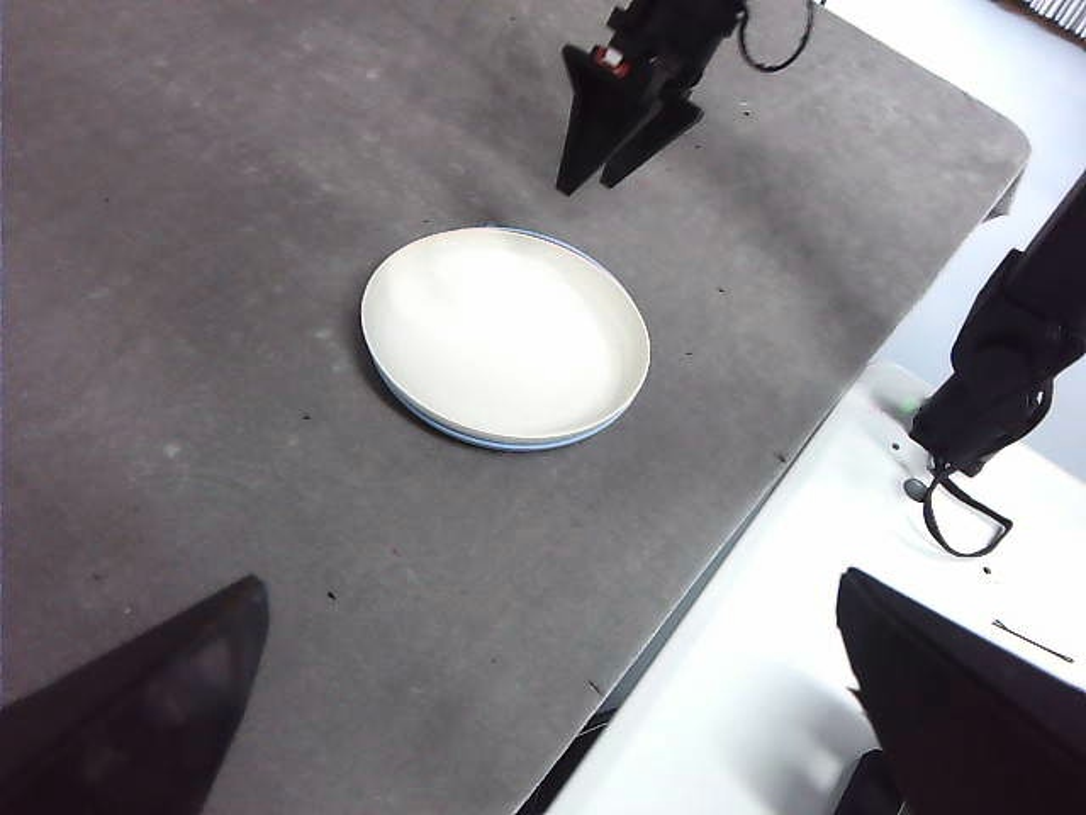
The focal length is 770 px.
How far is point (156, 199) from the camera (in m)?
0.578
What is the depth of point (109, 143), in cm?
59.9
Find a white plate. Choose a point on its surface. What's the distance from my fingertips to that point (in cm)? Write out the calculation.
Where the fingertips would meet: pixel (561, 593), depth ~ 12.3 cm
White plate: pixel (504, 331), depth ~ 56.0 cm
Forward = object depth - fingertip depth = 56.0 - 12.3 = 43.7 cm
Right of the fingertips ~ -3.8 cm
Down from the fingertips ~ -8.5 cm
Straight-line distance = sqrt(forward**2 + right**2 + down**2) = sqrt(43.7**2 + (-3.8)**2 + (-8.5)**2) = 44.7 cm
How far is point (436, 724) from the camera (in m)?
0.414
